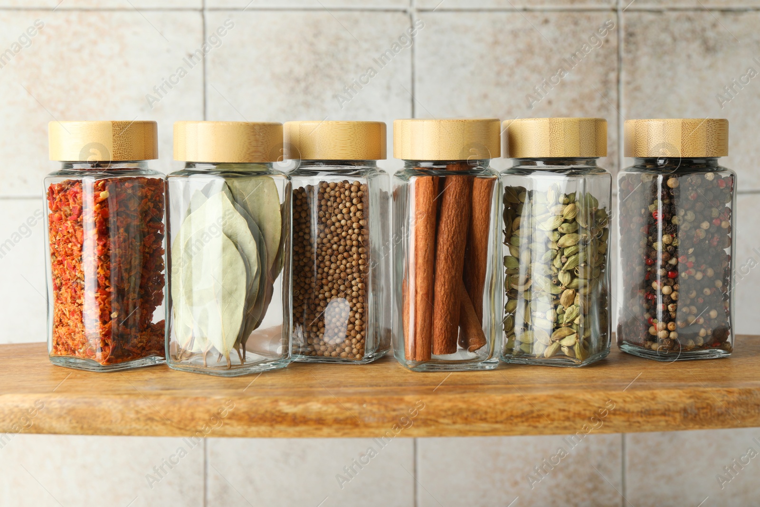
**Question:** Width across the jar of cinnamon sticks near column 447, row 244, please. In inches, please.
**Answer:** 1.7 inches

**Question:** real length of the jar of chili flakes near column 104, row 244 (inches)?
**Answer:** 4.1 inches

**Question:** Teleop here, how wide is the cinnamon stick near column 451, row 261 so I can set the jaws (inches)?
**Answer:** 0.4 inches

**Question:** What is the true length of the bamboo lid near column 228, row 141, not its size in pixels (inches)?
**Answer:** 1.7 inches

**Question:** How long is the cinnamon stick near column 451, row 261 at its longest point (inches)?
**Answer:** 3.1 inches

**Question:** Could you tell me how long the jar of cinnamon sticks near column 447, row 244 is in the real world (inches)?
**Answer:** 4.0 inches

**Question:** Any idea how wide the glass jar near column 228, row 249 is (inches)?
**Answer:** 1.9 inches

